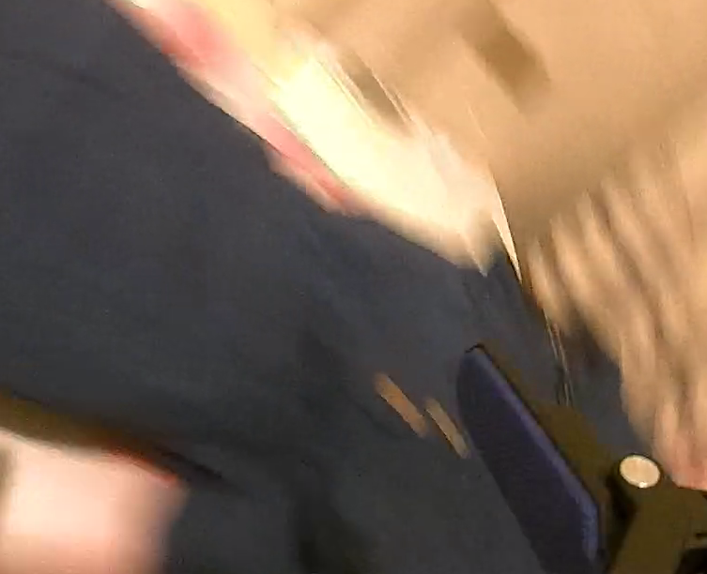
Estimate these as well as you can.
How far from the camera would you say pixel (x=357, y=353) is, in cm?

Around 22.8 cm.

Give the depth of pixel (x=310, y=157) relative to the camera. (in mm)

Estimated at 356 mm.

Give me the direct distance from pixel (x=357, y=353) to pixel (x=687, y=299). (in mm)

815 mm or so.

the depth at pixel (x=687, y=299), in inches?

Maybe 32.8 in.

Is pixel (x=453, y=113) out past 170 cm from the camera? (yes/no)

No

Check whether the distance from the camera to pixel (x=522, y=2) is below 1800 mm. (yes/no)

Yes

